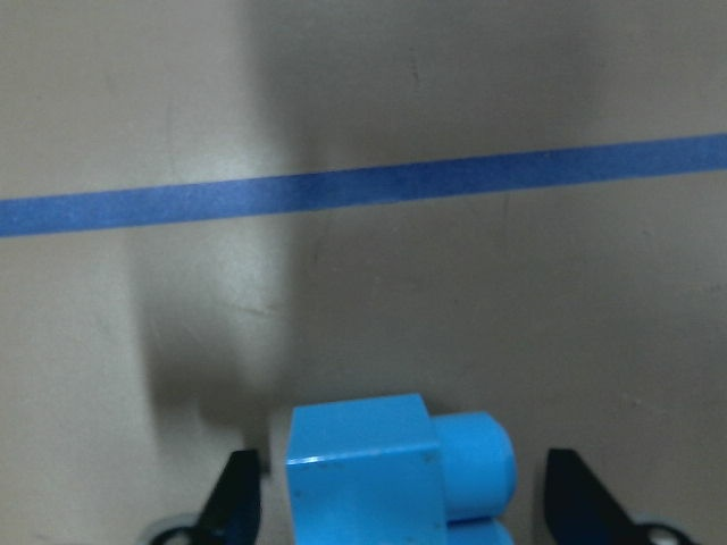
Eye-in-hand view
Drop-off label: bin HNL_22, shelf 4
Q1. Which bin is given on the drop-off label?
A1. HNL_22

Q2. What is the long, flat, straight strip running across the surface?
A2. Blue tape

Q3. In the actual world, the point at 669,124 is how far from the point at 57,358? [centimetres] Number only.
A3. 18

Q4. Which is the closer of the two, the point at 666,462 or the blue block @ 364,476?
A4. blue block @ 364,476

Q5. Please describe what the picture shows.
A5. Blue blocks, including a box-shaped one and a round one, sit between two black gripper fingers on a grey surface crossed by a strip of blue tape.

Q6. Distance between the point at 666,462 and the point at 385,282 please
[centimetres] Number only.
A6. 11

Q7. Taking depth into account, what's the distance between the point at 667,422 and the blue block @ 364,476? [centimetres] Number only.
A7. 10

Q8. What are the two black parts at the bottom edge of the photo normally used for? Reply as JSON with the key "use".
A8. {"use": "gripping and holding objects"}

